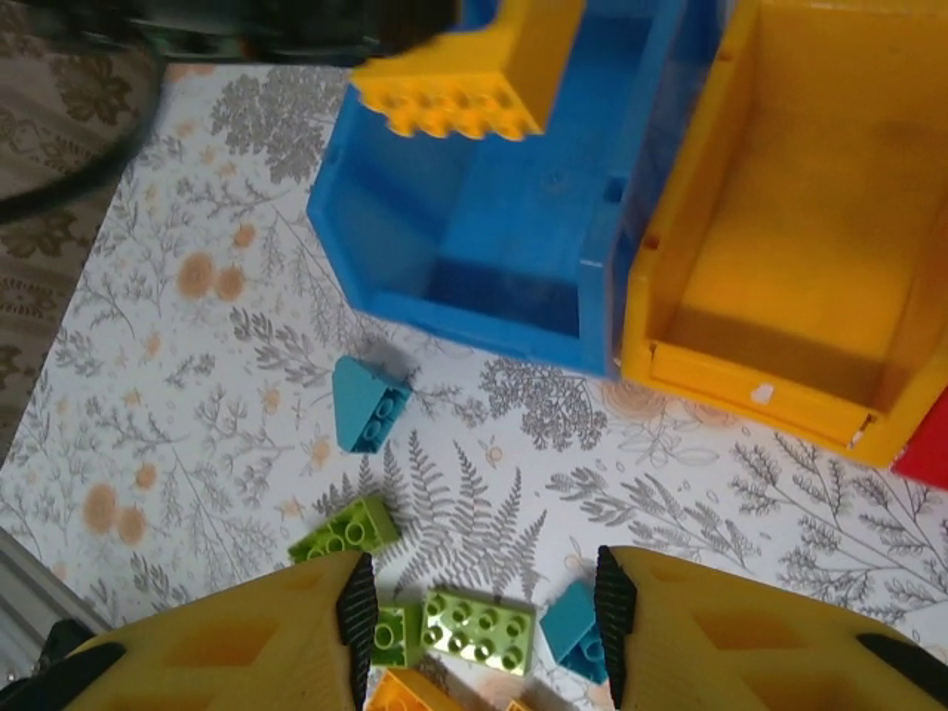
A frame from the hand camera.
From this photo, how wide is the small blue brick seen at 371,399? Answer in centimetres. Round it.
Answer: The width of the small blue brick seen at 371,399 is 4cm.
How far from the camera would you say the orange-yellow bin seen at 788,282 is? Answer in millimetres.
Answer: The orange-yellow bin seen at 788,282 has a depth from the camera of 292mm.
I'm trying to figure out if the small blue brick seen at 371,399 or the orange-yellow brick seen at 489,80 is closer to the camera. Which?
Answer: In this photo, of the small blue brick seen at 371,399 and the orange-yellow brick seen at 489,80, the one closer to the camera is the orange-yellow brick.
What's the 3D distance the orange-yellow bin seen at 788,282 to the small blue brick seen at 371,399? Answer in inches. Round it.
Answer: Going straight from the orange-yellow bin seen at 788,282 to the small blue brick seen at 371,399 covers 9in.
